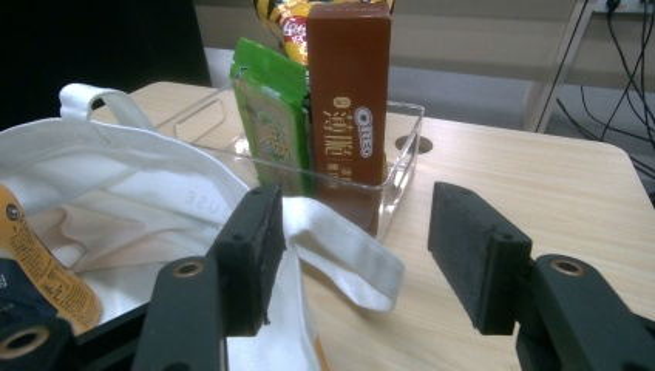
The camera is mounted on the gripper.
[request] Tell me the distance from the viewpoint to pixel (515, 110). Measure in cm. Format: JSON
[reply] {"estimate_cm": 181.1}
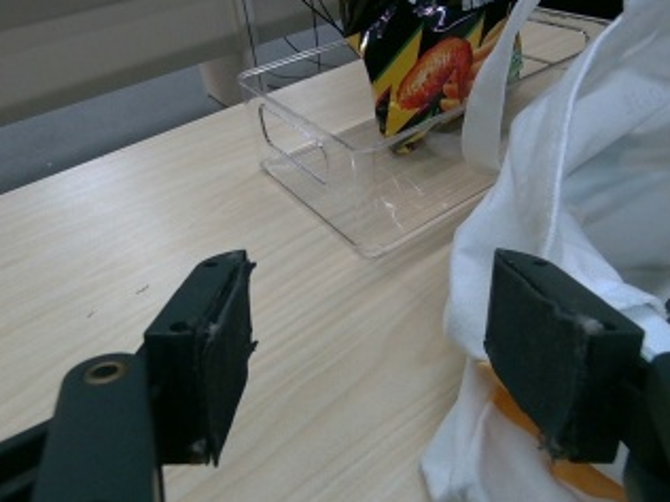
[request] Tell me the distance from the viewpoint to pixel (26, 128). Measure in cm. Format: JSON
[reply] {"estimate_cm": 192.1}
